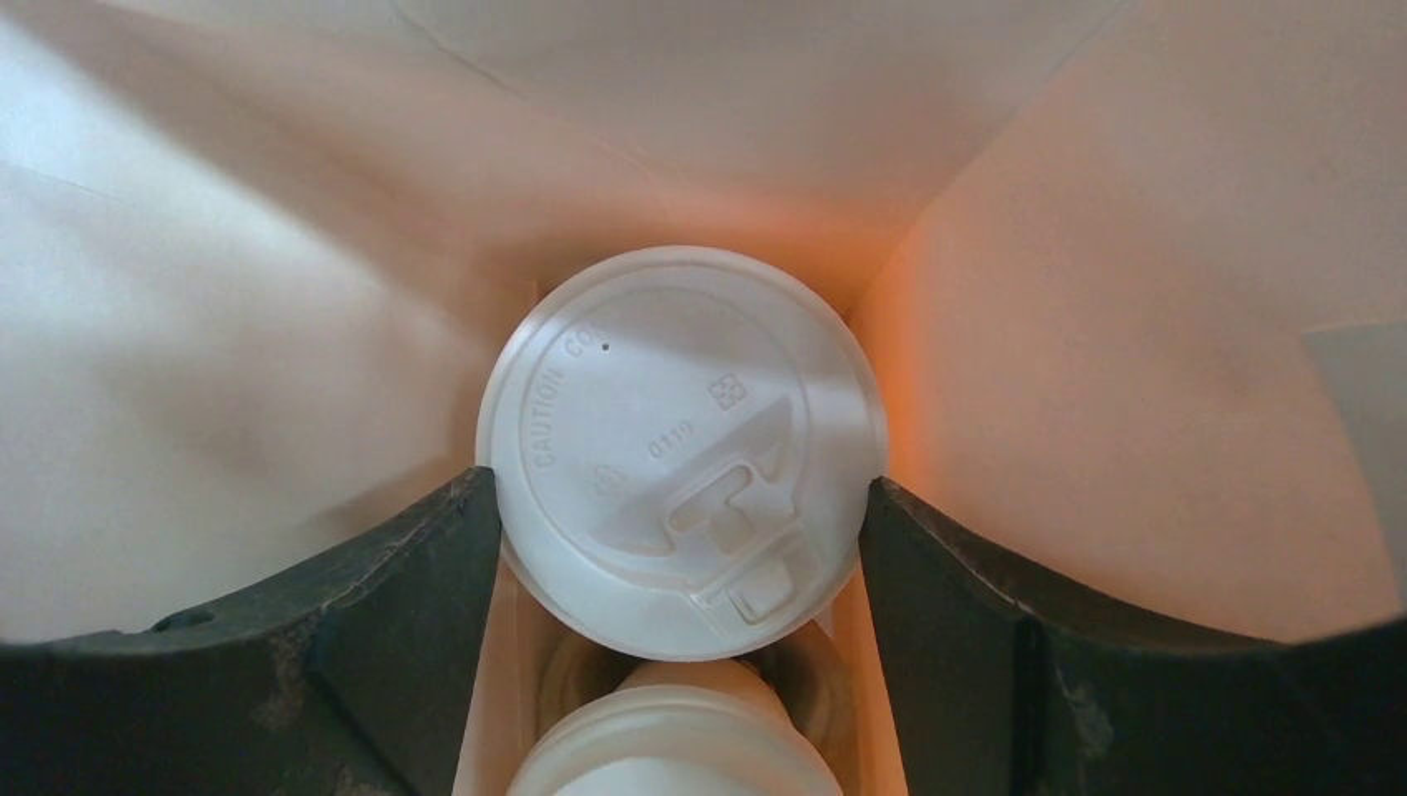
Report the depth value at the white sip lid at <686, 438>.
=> Roughly 13.5 centimetres.
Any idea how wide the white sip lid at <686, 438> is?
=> Roughly 7.4 centimetres.
